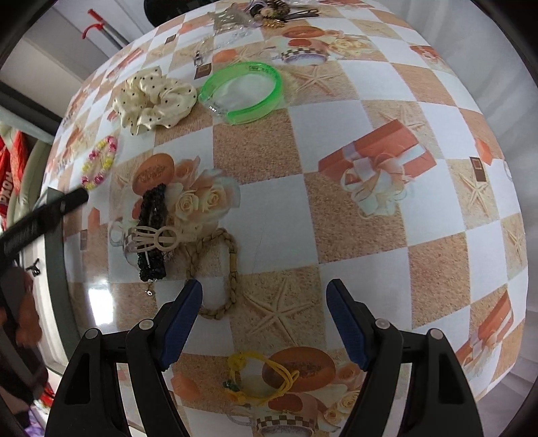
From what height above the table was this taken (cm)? 13.8
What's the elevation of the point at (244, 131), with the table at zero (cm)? 0.0
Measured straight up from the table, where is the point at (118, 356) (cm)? 8.6
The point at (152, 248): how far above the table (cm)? 1.9
